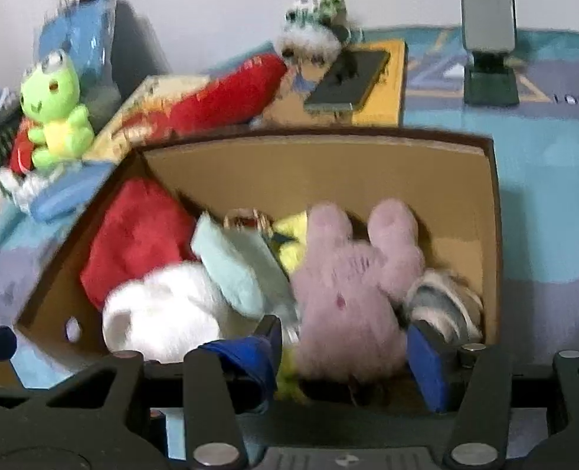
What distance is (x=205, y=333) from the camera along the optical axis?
26.5 cm

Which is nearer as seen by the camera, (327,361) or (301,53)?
(327,361)

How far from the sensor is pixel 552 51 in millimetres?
526

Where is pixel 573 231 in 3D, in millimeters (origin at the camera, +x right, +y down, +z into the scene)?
(248, -1, 331)

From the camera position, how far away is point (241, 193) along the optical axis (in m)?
0.405

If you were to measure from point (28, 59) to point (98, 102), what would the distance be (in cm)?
43.0

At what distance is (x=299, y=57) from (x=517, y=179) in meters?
0.387

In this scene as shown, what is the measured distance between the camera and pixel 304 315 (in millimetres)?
279

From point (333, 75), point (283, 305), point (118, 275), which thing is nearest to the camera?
point (283, 305)

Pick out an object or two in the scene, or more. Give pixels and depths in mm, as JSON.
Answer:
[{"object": "cardboard box", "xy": [326, 171], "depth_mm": 363}, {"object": "pink rabbit", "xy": [349, 283], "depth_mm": 273}, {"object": "white plush", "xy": [160, 313], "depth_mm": 285}, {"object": "red cushion", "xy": [137, 236], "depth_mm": 352}, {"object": "mint toy", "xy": [231, 266], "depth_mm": 293}]

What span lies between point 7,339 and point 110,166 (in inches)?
17.09

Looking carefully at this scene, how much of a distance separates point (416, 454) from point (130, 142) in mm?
646

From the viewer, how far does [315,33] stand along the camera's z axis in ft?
1.936

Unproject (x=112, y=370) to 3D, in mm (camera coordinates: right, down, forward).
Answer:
(-38, 28, 84)

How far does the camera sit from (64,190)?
569 mm

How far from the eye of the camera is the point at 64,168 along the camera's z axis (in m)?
0.645

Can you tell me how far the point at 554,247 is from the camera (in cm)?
32.8

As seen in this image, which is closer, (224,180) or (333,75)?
(224,180)
